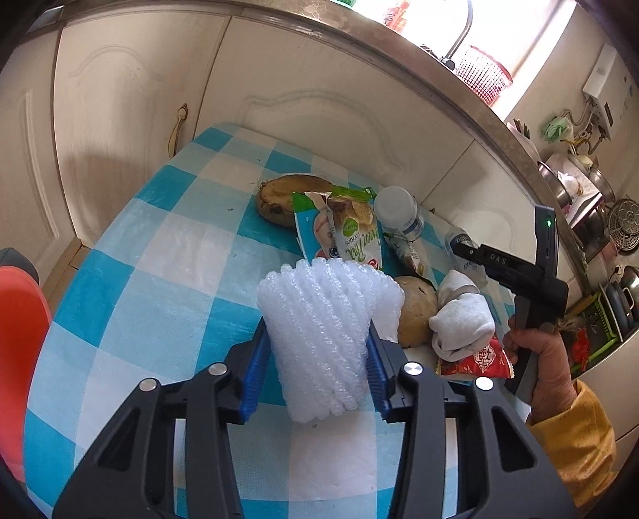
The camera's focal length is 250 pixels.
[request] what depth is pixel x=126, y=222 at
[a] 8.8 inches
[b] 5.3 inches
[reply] b
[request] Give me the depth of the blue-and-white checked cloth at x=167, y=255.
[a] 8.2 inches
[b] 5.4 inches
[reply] b
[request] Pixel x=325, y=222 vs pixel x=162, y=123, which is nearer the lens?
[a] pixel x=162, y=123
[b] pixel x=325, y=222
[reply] b
